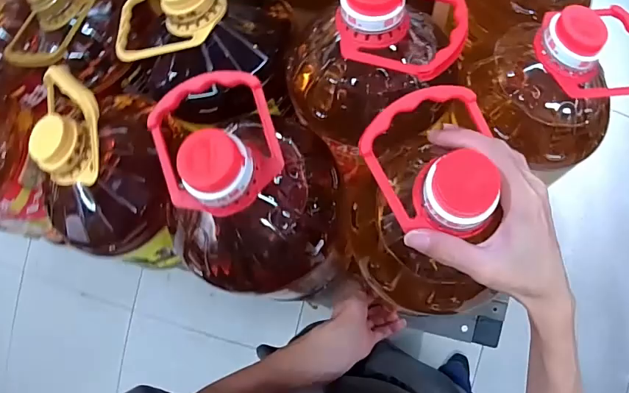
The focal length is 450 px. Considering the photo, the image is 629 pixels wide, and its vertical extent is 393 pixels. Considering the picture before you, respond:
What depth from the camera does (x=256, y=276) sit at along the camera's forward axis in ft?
1.357

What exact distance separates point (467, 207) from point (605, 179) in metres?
1.507

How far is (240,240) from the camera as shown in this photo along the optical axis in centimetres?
40.9

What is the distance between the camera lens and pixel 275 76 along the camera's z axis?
0.471 meters

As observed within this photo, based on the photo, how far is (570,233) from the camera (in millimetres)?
1360

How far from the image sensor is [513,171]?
27.7cm

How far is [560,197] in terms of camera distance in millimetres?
1380

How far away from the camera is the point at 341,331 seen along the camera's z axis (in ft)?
1.459

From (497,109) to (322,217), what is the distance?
0.182 m

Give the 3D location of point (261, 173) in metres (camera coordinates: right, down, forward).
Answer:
(-0.037, -0.017, 0.320)

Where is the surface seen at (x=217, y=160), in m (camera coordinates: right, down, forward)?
(-0.061, -0.023, 0.280)

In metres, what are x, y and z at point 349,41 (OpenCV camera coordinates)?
(0.024, -0.123, 0.342)

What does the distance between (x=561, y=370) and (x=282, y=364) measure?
0.261 meters

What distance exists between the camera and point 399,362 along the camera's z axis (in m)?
0.534

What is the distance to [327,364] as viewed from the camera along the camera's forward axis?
0.428m
